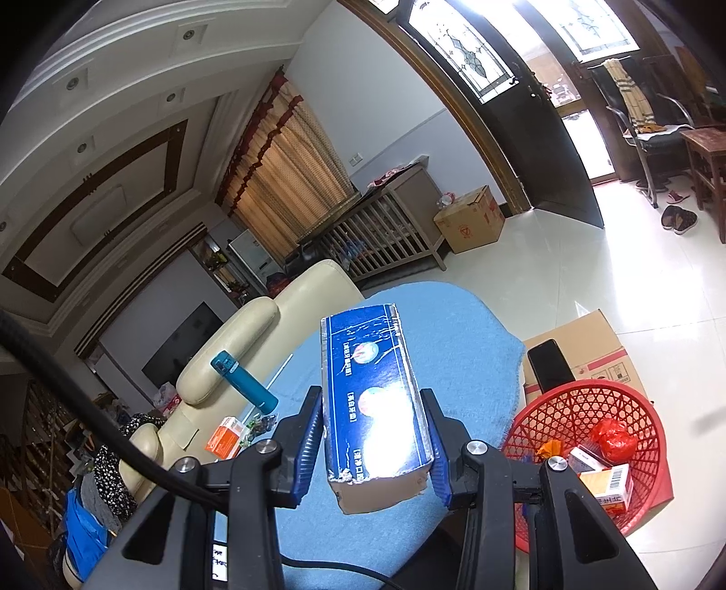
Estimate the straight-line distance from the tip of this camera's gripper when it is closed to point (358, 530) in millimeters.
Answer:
292

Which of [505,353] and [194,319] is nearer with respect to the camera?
[505,353]

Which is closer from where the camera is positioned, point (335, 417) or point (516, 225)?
point (335, 417)

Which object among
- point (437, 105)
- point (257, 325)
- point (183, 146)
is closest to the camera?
point (257, 325)

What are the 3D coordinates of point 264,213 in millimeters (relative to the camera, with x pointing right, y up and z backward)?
(-1642, 1728, -4024)

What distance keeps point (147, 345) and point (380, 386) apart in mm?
4945

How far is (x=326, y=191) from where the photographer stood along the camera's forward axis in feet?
10.39

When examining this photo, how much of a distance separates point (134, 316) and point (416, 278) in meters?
4.37

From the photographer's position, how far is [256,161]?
327.6 cm

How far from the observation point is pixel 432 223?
2.26m

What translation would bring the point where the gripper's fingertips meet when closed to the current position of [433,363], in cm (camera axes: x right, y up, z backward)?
(11.8, -3.9, -36.0)

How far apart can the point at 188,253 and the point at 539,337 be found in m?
5.21

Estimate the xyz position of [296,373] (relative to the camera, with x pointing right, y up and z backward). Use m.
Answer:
(-0.229, -0.168, -0.873)

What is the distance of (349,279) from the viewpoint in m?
1.26

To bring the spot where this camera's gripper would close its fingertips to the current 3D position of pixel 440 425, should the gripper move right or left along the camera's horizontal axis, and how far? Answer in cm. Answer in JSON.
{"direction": "right", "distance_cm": 2.5}

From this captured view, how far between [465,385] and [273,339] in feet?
2.68

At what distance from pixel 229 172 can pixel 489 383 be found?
15.859 feet

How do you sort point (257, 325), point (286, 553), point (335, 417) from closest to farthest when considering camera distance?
point (335, 417), point (286, 553), point (257, 325)

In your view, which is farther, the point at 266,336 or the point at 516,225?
the point at 516,225

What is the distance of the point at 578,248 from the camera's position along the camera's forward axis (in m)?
1.30

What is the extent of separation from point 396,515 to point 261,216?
4.65 metres

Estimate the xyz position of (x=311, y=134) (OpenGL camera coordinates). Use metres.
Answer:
(-0.629, 2.115, -2.611)

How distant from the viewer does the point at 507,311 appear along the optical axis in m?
1.39

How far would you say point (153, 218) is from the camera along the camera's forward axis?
3328 millimetres

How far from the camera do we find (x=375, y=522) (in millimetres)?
293

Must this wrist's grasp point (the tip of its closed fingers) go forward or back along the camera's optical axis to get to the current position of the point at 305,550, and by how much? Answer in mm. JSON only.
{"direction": "forward", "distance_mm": 172}

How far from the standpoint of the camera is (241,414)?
2.823 feet
